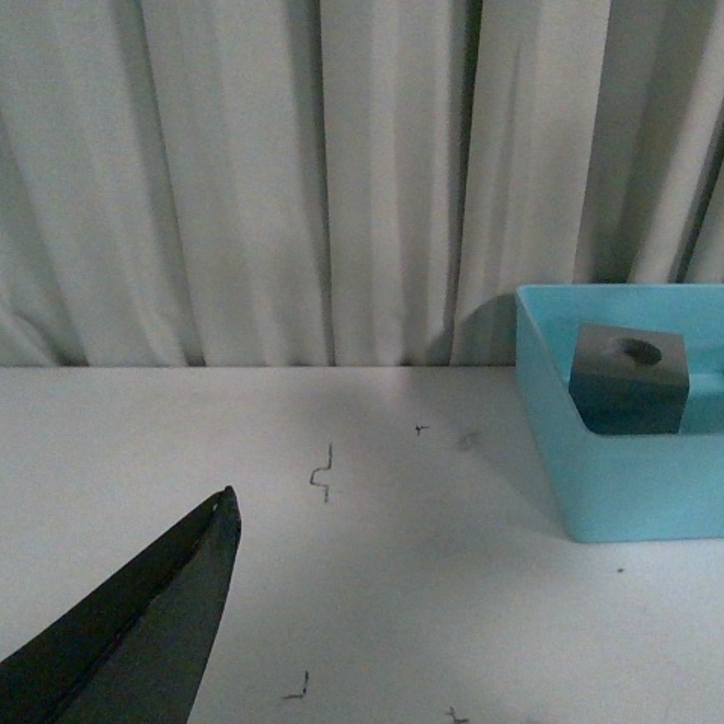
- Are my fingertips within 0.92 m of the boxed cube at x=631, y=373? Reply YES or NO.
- YES.
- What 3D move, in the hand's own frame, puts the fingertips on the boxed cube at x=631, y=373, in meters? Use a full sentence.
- Shift 0.158 m to the right, 0.167 m down and 0.327 m forward.
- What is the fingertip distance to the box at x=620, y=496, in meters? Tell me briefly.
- 0.330 m, roughly.
